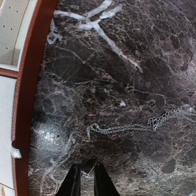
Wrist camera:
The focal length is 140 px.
lateral and vertical gripper move to the cream slotted tray at (27, 82): 1.4 in to the left / 2.5 in up.
gripper advance to level with the cream slotted tray at (27, 82): 0.5 in.
